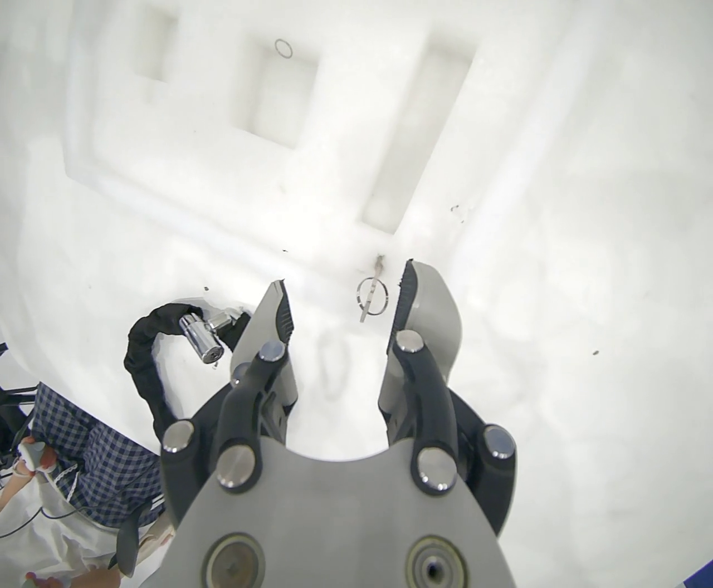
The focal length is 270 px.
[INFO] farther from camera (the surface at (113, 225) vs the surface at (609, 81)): the surface at (113, 225)
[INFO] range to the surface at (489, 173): 133 mm
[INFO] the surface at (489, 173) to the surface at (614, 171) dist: 79 mm
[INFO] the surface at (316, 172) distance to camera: 157 mm
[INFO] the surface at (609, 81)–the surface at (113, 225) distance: 390 mm
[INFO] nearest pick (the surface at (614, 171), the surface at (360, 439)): the surface at (614, 171)
